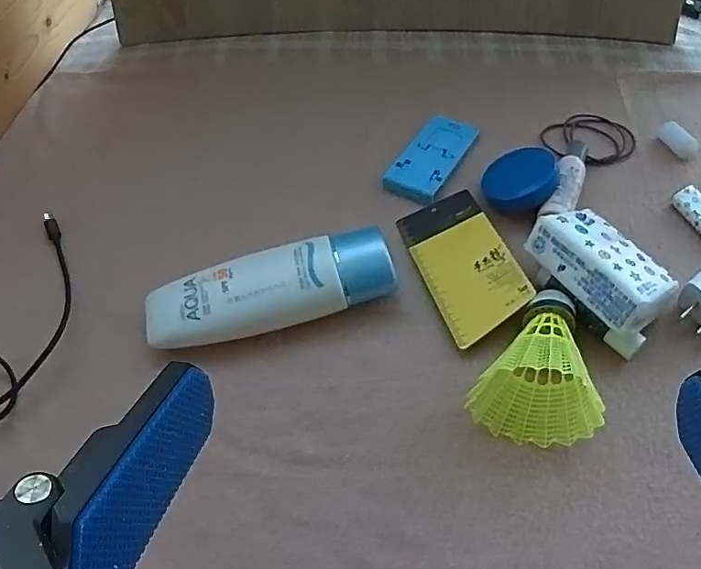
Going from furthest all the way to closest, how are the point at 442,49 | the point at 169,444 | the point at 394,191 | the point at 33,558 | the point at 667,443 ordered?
the point at 442,49 → the point at 394,191 → the point at 667,443 → the point at 169,444 → the point at 33,558

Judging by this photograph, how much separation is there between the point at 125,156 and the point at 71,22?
236 mm

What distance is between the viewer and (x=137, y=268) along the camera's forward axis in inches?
12.97

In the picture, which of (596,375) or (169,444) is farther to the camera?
(596,375)

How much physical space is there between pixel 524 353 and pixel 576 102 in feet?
0.715

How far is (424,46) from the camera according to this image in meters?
0.416

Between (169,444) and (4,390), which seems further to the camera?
(4,390)

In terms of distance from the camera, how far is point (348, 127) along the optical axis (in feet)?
1.214

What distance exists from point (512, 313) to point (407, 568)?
5.33 inches

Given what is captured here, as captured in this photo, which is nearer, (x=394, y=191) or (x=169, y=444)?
(x=169, y=444)

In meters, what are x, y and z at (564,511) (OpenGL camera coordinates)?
(0.090, -0.104, -0.226)

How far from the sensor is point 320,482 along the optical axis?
9.91 inches

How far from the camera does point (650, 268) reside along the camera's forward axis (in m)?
0.262

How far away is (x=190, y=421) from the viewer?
0.103 m

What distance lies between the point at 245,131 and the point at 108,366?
18.2 centimetres

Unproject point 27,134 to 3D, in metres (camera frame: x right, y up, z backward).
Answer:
(-0.277, 0.112, -0.411)

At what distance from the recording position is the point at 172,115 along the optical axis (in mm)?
397

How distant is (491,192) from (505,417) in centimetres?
13.6

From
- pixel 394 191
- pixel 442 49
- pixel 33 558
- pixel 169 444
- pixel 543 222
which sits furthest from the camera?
pixel 442 49

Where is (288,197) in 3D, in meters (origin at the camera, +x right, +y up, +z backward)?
(-0.039, 0.052, -0.344)

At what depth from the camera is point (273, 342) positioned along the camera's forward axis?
11.68 inches

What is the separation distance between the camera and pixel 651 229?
0.301 m

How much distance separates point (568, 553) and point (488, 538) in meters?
0.036
